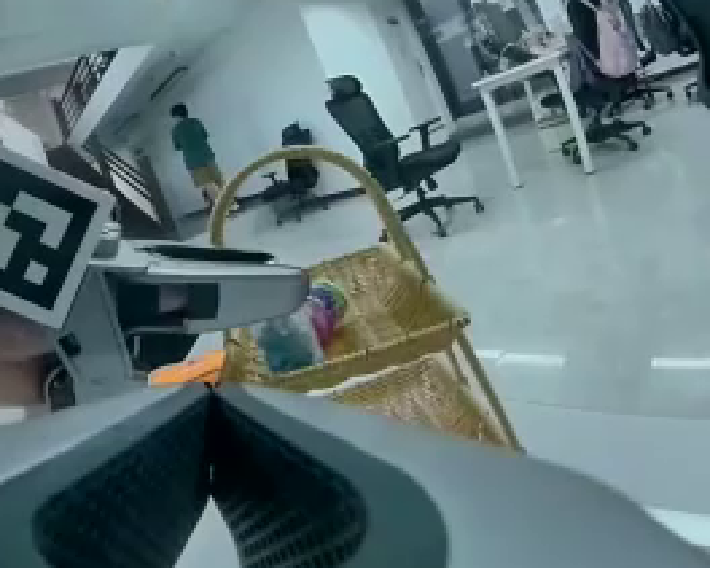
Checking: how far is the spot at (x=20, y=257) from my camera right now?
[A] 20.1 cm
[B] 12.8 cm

[B] 12.8 cm

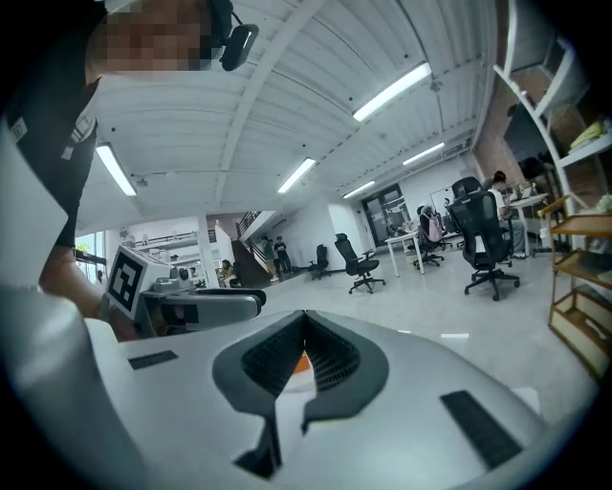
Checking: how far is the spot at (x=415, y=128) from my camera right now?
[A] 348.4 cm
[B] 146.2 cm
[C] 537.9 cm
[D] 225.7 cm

[D] 225.7 cm

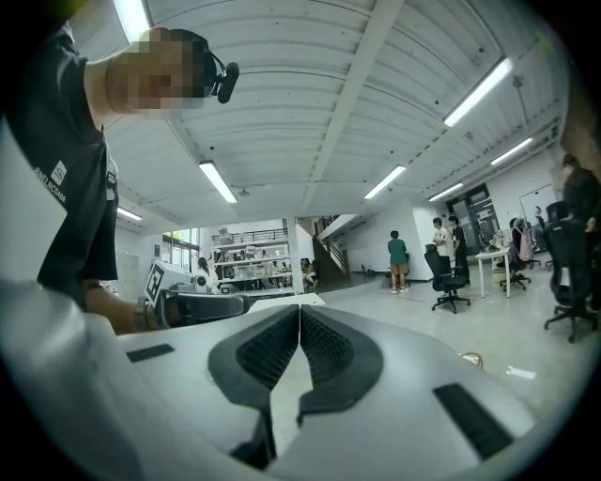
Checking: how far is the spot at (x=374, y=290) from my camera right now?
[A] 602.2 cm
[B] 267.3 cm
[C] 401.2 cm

[C] 401.2 cm

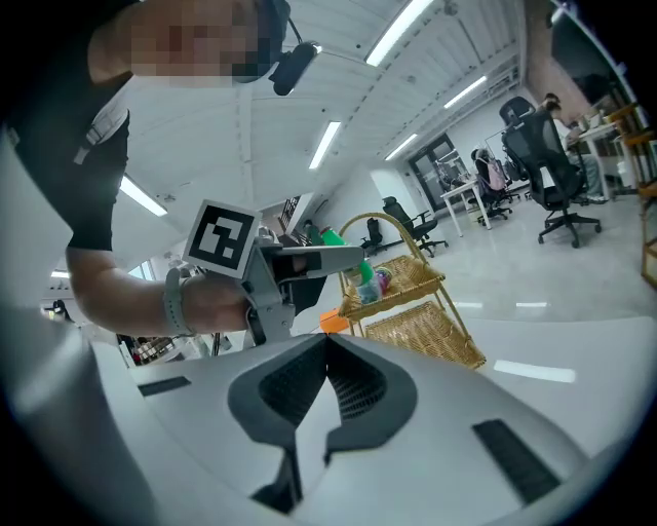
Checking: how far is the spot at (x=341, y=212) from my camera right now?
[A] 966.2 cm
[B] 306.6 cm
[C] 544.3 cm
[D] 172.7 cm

[C] 544.3 cm

